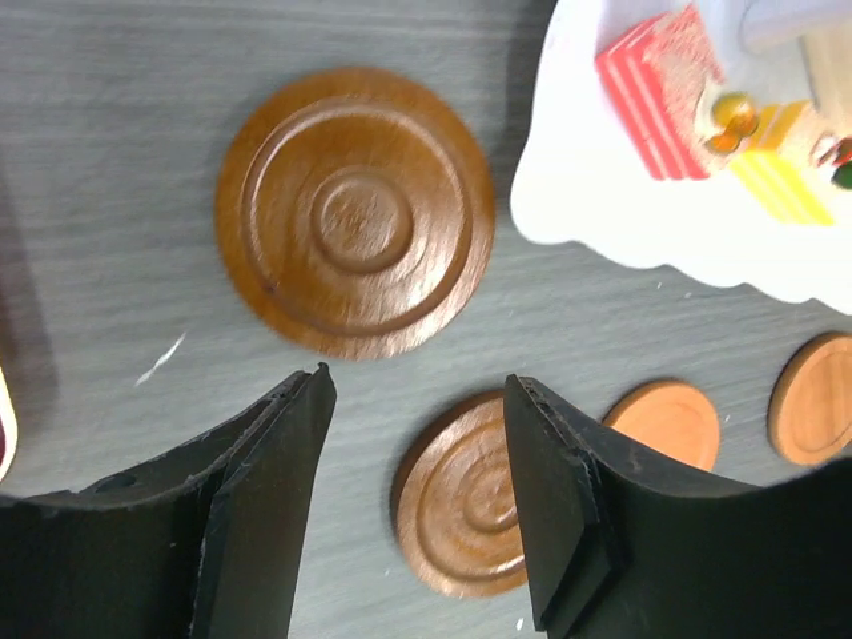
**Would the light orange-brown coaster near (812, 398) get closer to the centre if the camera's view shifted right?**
Yes

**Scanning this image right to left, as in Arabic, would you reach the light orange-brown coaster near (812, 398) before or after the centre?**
Before

